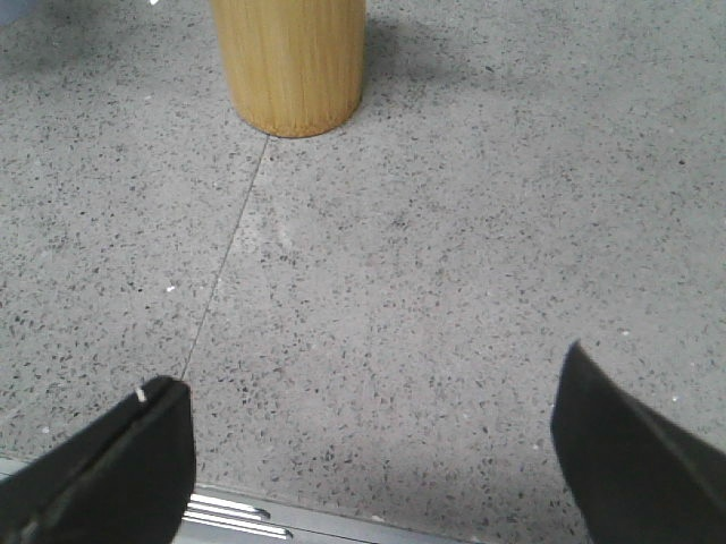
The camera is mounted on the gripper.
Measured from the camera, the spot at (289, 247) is 28.9 cm away.
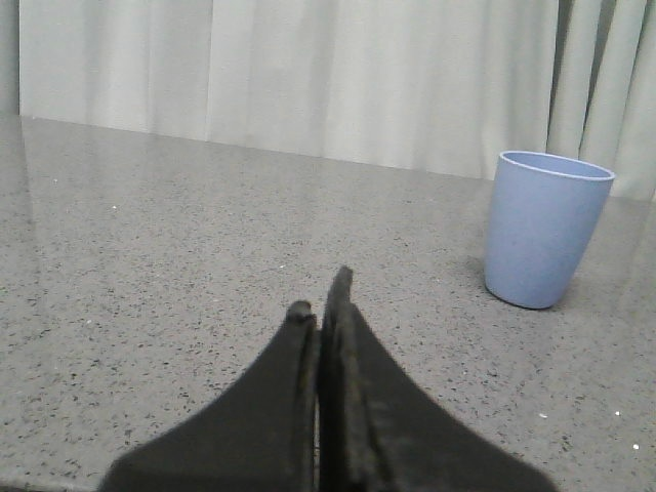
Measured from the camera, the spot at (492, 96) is 74.4 cm away.
